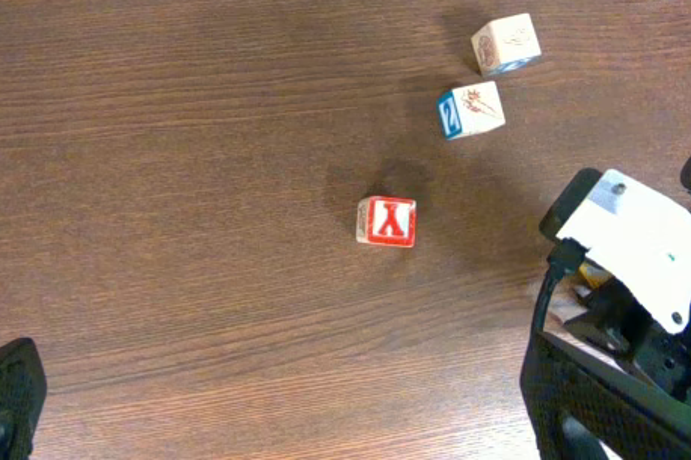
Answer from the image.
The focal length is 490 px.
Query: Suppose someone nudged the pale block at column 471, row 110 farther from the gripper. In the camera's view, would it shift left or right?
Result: Right
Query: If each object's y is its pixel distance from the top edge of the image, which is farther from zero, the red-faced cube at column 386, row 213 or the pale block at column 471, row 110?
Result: The red-faced cube
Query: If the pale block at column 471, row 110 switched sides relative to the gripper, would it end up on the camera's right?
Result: No
